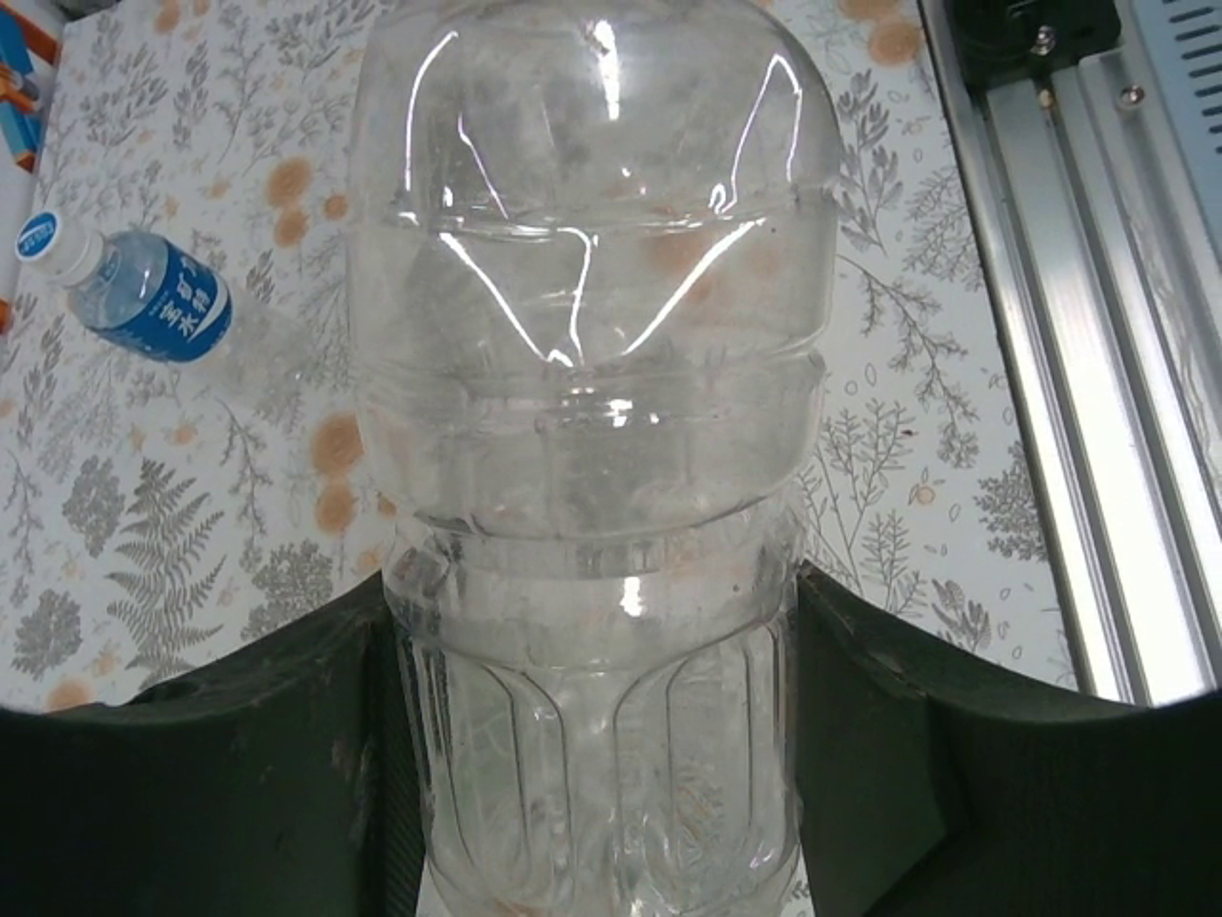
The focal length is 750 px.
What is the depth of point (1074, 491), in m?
0.323
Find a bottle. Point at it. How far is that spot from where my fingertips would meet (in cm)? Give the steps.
Where the fingertips would meet: at (610, 554), depth ≈ 14.9 cm
Bottle: at (142, 295), depth ≈ 37.8 cm
Forward = object depth - fingertip depth = 37.8 - 14.9 = 22.9 cm
Right of the fingertips ≈ -23.7 cm
Down from the fingertips ≈ -10.3 cm
Distance = sqrt(forward^2 + right^2 + down^2) = sqrt(22.9^2 + (-23.7)^2 + (-10.3)^2) = 34.5 cm
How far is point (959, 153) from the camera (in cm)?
38.1
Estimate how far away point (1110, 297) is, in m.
0.338
